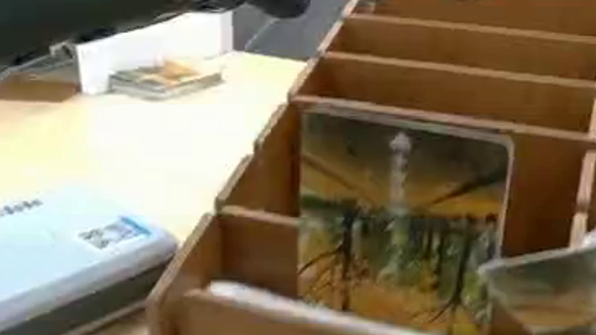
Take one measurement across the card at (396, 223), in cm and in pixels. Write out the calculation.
True size ≈ 5.0 cm
Opposite edges: (300, 209), (498, 238)
Size in the image = √((498 - 300)² + (238 - 209)²) = 200 px
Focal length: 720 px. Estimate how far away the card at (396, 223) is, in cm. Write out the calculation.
Distance from the camera = focal length · true size / size in the image = 720 · 5.0 / 200 = 18.0 cm
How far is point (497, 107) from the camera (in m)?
0.227
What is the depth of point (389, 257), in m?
0.179
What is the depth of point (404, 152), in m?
0.170
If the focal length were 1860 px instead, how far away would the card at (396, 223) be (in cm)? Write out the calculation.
Distance from the camera = focal length · true size / size in the image = 1860 · 5.0 / 200 = 46.5 cm
